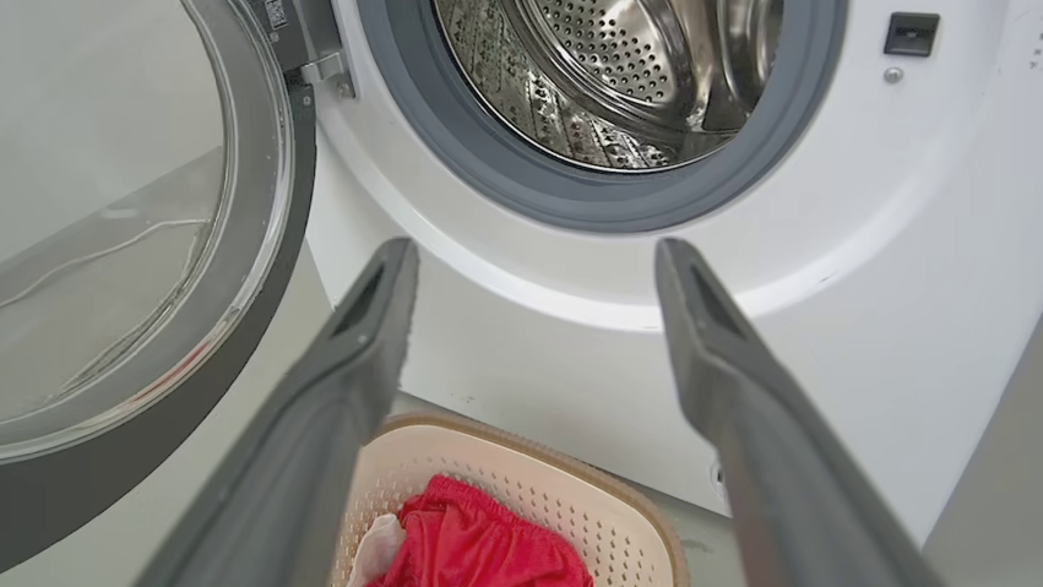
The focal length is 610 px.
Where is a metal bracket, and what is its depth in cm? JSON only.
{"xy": [292, 3], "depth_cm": 46.7}
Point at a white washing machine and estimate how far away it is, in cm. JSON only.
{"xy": [750, 21], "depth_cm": 70.8}
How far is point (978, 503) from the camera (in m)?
0.596
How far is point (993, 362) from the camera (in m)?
0.370
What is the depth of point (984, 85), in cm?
30.0
